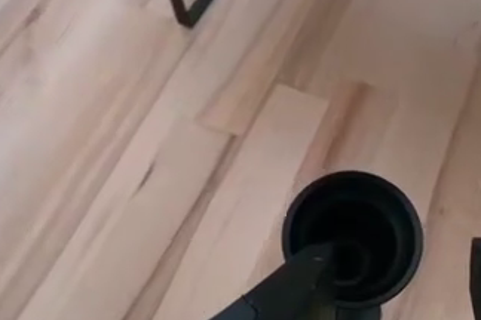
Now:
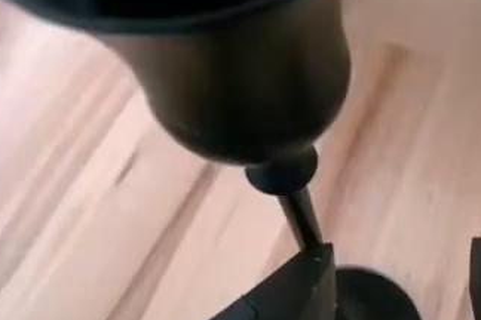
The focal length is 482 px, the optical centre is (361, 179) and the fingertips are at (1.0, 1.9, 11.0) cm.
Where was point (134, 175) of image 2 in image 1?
[154, 179]
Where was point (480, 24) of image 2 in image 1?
[426, 67]
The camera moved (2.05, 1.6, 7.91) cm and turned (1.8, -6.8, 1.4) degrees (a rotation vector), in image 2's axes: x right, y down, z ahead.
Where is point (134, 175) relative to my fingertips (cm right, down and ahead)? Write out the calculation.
Match in image 1: (154, 179)
Lens distortion: small
Without the rotation = (154, 179) rotated by (-1.8, 6.8, -1.4) degrees = (219, 198)
Parallax in x = 219 - 134 = 85 px
Pixels from centre = 219 - 361 = -142 px
Depth = (focal length * move right - pixels from centre * move ahead) / parallax = (482 * 2.05 - (-142) * 7.91) / 85 = (988.1 - (-1123.22)) / 85 = 2111.32 / 85 = 24.8 cm
Right of the camera = (x - centre x) * depth / focal length = (134 - 361) * 24.8 / 482 = -11.7 cm
Down from the camera = (y - centre y) * depth / focal length = (175 - 179) * 24.8 / 482 = -0.2 cm
From the fingertips = (right, down, depth) - fingertips = (-11.7, -0.2, 24.8) - (1.0, 1.9, 11.0) = (-12.7, -2.1, 13.8) cm
If I closed now, would that point be between the fingertips? no
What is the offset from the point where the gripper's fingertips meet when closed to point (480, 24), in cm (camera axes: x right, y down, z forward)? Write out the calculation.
Match in image 1: (426, 67)
Lens distortion: small
Without the rotation = (426, 67) rotated by (-1.8, 6.8, -1.4) degrees = (482, 78)
Parallax in y = 78 - 24 = 54 px
Pixels from centre = 78 - 179 = -101 px
Depth = (focal length * move down - pixels from centre * move ahead) / parallax = (482 * 1.6 - (-101) * 7.91) / 54 = (771.2 - (-798.91)) / 54 = 1570.11 / 54 = 29.1 cm
Right of the camera = (x - centre x) * depth / focal length = (480 - 361) * 29.1 / 482 = 7.2 cm
Down from the camera = (y - centre y) * depth / focal length = (24 - 179) * 29.1 / 482 = -9.4 cm
From the fingertips = (right, down, depth) - fingertips = (7.2, -9.4, 29.1) - (1.0, 1.9, 11.0) = (6.2, -11.3, 18.1) cm
If I closed now, would that point be between the fingertips? no
